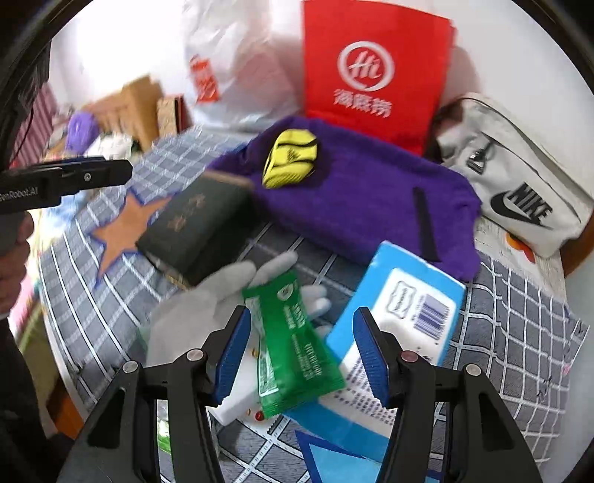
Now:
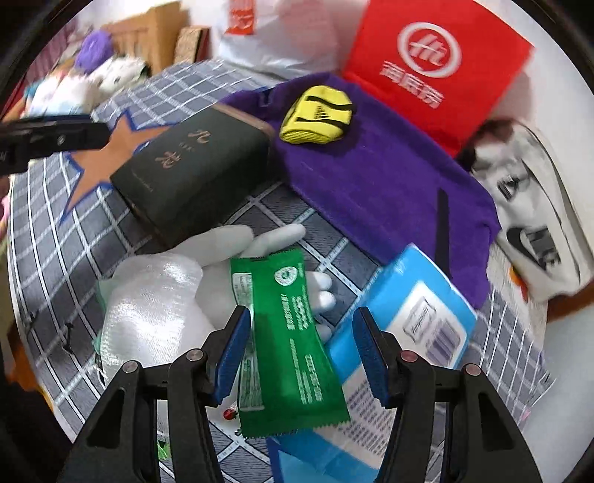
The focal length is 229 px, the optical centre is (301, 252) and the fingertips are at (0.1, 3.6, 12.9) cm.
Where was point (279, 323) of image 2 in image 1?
[283, 328]
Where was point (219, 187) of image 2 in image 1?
[222, 237]
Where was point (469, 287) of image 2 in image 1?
[456, 264]
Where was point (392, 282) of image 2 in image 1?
[369, 275]
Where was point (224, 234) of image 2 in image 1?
[232, 271]
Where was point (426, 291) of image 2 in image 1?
[402, 275]
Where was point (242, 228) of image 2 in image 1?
[245, 263]
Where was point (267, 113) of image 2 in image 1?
[247, 168]
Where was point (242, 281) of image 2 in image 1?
[253, 304]
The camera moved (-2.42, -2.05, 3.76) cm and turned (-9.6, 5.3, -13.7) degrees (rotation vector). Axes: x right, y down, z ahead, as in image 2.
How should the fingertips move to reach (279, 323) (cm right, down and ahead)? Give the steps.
In image 1: (283, 328)
Lens distortion: small
Corrected for the turn = (283, 328) rotated by (9.6, -5.3, 13.7) degrees = (250, 280)
Shift in y = 280 - 323 = -43 px
Pixels from centre = 280 - 252 = 28 px
Depth = (focal length * move down - pixels from centre * move ahead) / shift = (229 * (-2.05) - 28 * 3.76) / (-43) = (-469.45 - 105.28) / (-43) = -574.73 / (-43) = 13.4 cm
Right of the camera = (x - centre x) * depth / focal length = (279 - 301) * 13.4 / 229 = -1.3 cm
Down from the camera = (y - centre y) * depth / focal length = (323 - 252) * 13.4 / 229 = 4.2 cm
Offset = (right, down, depth) - fingertips = (-1.3, 4.2, 13.4) - (0.1, 3.6, 12.9) = (-1.4, 0.6, 0.5) cm
Would the fingertips close on that exact spot? yes
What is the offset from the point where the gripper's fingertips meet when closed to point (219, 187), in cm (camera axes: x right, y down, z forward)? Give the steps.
In image 1: (222, 237)
Lens distortion: too large to triangulate
Estimated depth ≈ 15.2 cm
Right of the camera ≈ -5.9 cm
Down from the camera ≈ -4.7 cm
Offset = (right, down, depth) - fingertips = (-5.9, -4.7, 15.2) - (0.1, 3.6, 12.9) = (-6.0, -8.3, 2.3) cm
Would the fingertips close on that exact spot? no
